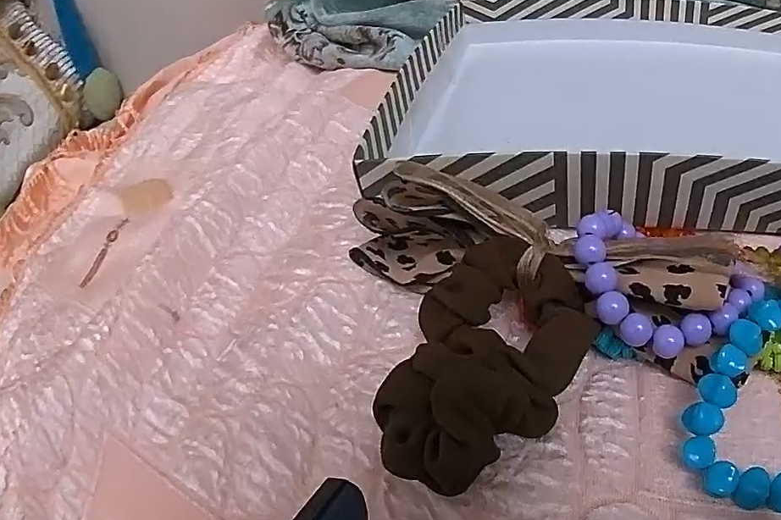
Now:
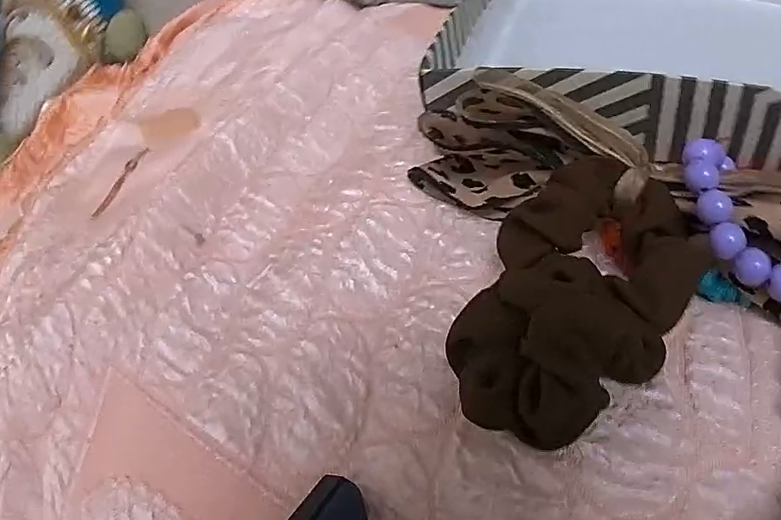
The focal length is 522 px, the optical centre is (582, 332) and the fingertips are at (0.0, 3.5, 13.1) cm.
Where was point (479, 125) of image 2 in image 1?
[404, 212]
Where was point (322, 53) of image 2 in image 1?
[277, 131]
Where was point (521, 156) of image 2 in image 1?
[441, 236]
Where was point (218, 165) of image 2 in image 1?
[188, 249]
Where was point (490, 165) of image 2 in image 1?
[419, 243]
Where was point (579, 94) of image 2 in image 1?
[489, 176]
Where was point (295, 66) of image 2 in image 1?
[253, 144]
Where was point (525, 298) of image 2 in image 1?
[433, 369]
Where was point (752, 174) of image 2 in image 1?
[643, 241]
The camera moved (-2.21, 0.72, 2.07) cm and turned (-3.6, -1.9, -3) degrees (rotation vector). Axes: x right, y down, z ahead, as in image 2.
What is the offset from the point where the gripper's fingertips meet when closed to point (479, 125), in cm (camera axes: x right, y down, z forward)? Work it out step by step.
In image 1: (404, 212)
Lens distortion: too large to triangulate
Estimated depth ≈ 14.4 cm
Right of the camera ≈ -3.0 cm
Down from the camera ≈ -6.1 cm
From the fingertips = (right, down, depth) - fingertips = (-3.0, -6.1, 14.4) - (0.0, 3.5, 13.1) = (-3.0, -9.6, 1.3) cm
Between the fingers? no
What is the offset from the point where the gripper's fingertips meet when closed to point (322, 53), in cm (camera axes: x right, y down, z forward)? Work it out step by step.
In image 1: (277, 131)
Lens distortion: too large to triangulate
Estimated depth ≈ 21.7 cm
Right of the camera ≈ -13.4 cm
Down from the camera ≈ -14.4 cm
From the fingertips = (right, down, depth) - fingertips = (-13.4, -14.4, 21.7) - (0.0, 3.5, 13.1) = (-13.4, -17.9, 8.6) cm
Between the fingers? no
